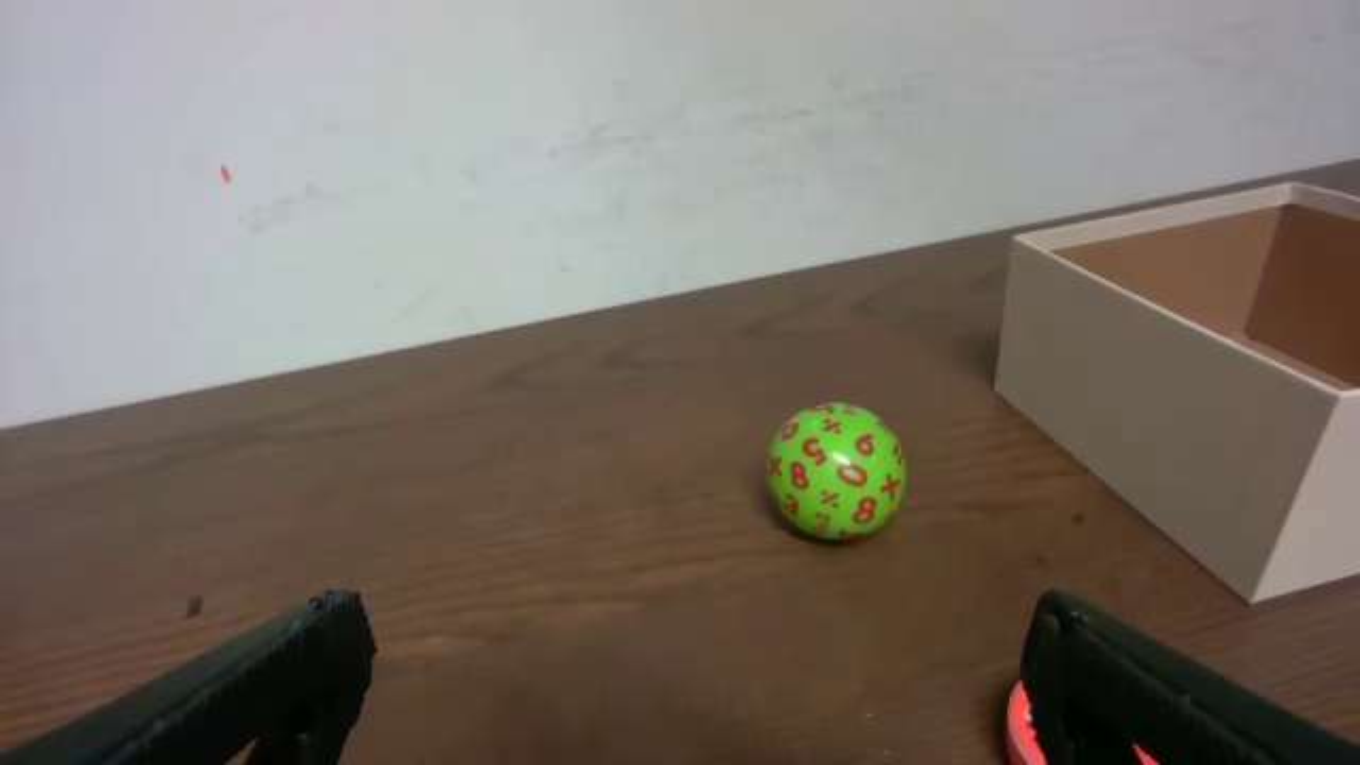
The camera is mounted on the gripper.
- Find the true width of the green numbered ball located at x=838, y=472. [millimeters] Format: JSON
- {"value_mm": 64}
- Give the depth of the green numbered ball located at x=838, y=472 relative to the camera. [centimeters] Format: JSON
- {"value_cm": 31.0}
